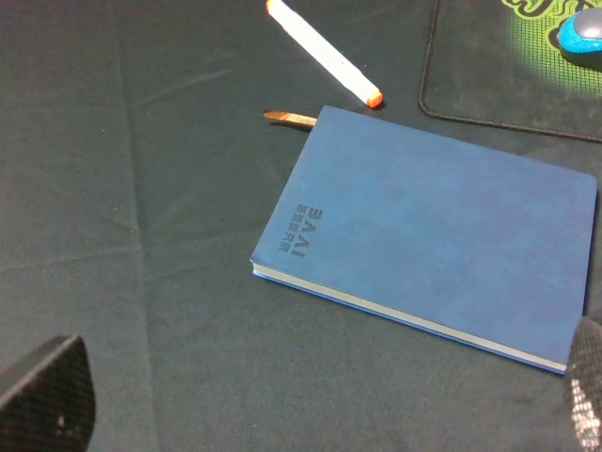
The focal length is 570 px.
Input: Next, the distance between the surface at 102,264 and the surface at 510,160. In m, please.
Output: 0.299 m
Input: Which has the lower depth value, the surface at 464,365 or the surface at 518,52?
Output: the surface at 464,365
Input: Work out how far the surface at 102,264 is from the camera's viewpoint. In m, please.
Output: 0.394 m
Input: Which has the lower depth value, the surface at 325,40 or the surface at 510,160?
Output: the surface at 510,160
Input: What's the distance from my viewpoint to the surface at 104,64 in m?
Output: 0.495 m
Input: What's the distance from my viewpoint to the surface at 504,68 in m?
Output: 0.490 m
